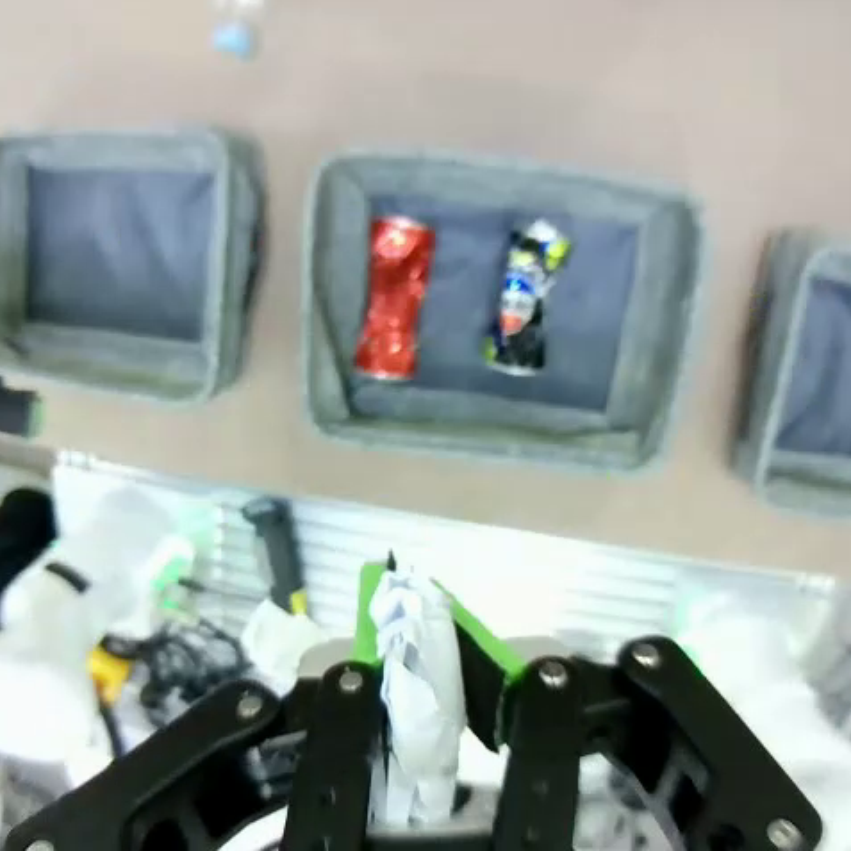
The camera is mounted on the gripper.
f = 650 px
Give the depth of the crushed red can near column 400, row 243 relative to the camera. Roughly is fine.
47 cm.

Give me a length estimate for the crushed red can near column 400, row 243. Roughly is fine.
12 cm.

